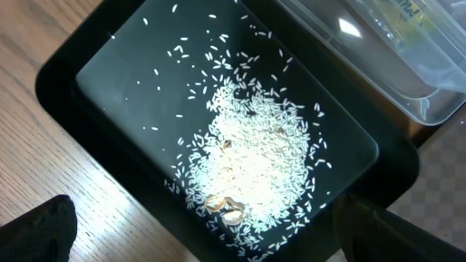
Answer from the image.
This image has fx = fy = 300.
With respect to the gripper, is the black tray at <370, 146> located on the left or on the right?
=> Right
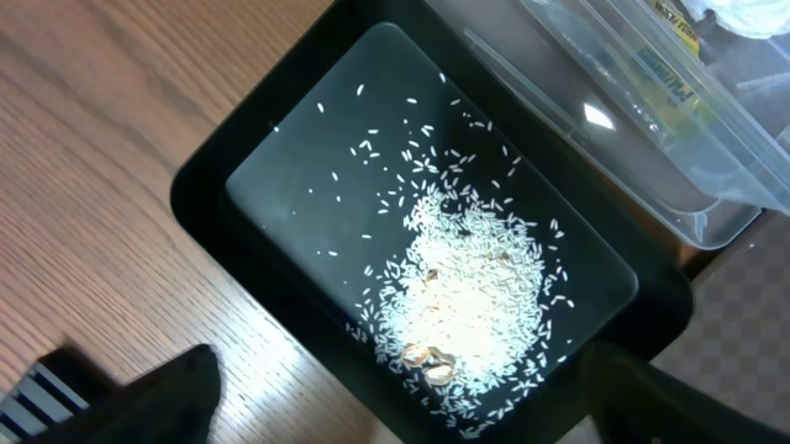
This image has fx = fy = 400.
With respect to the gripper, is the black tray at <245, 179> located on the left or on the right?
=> Left
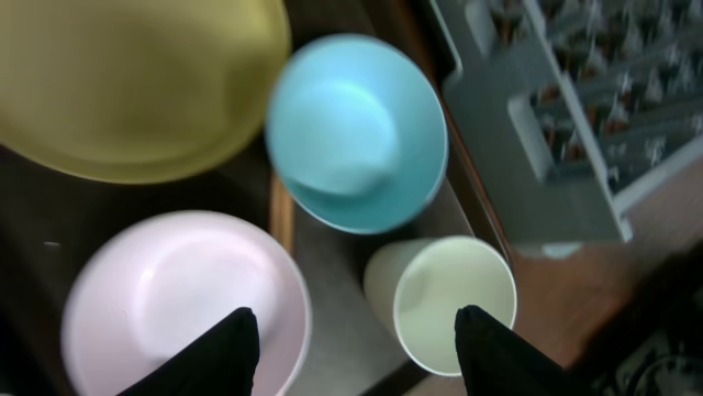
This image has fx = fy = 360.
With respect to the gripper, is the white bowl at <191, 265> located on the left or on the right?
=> Left
